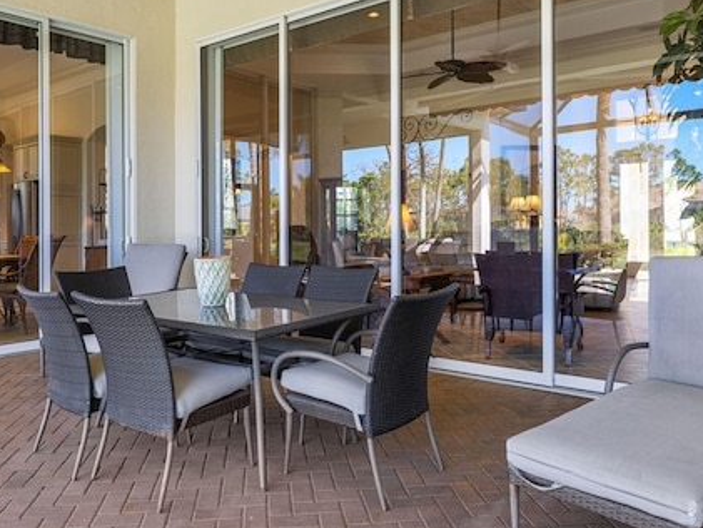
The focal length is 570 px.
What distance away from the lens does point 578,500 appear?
1.93 m

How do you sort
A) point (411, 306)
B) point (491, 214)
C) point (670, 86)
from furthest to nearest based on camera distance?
point (491, 214), point (670, 86), point (411, 306)

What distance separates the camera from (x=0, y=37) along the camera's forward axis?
482cm

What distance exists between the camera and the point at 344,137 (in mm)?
7642

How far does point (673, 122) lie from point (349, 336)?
3.67m

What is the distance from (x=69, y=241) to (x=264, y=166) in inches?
84.2

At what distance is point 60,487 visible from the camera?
245 cm

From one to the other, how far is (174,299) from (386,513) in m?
1.80

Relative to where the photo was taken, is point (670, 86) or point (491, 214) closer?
point (670, 86)

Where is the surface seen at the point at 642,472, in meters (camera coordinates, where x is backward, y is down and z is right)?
(-1.78, 0.61, 0.85)

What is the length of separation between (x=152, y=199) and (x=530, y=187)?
4049 mm

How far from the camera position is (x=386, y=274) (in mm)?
5124

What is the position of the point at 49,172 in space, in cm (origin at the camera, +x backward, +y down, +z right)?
(-514, -87, -288)

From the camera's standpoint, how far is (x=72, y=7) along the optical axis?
5095 millimetres

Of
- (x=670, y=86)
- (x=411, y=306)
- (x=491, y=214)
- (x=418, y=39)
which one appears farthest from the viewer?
(x=491, y=214)

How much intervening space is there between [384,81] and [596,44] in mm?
2985

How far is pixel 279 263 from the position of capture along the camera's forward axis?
18.4ft

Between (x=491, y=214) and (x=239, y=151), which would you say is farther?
(x=491, y=214)

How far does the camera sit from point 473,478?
8.66 feet

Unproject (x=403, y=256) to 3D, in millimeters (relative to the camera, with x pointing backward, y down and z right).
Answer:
(-4853, -73, 426)

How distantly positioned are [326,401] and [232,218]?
157 inches

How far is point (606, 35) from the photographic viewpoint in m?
6.71
